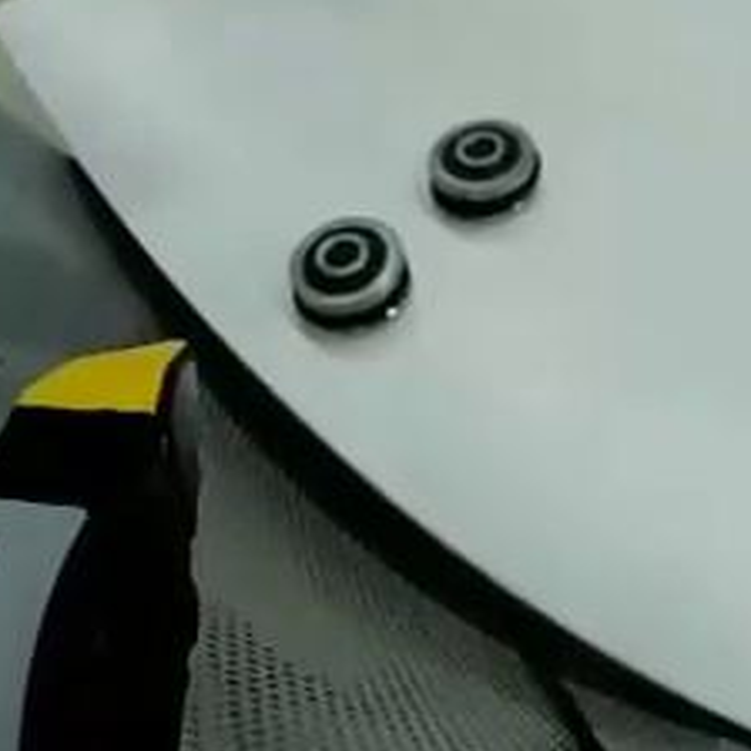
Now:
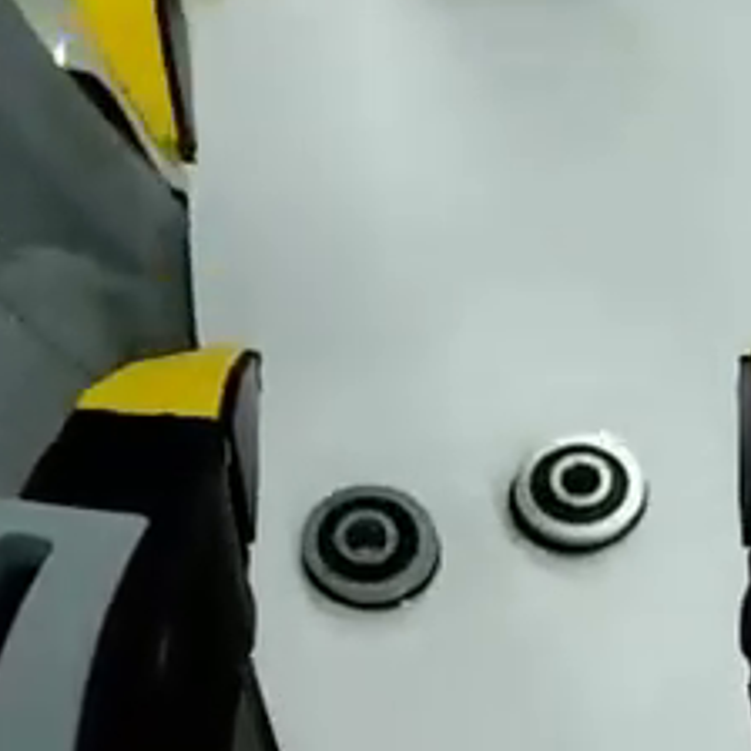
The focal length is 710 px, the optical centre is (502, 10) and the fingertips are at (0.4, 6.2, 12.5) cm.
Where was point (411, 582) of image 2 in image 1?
[390, 283]
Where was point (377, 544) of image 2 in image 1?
[353, 260]
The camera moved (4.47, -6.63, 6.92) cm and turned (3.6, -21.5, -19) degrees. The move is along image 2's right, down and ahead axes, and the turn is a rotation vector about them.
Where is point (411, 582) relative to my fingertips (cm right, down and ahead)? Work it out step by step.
In image 1: (390, 283)
Lens distortion: too large to triangulate
Estimated depth ~ 15.4 cm
Right of the camera ~ -2.6 cm
Down from the camera ~ 16.5 cm
From the fingertips = (right, down, depth) - fingertips = (-2.6, 16.5, 15.4) - (0.4, 6.2, 12.5) = (-3.0, 10.3, 2.9) cm
Would closing now pinch that exact spot? no
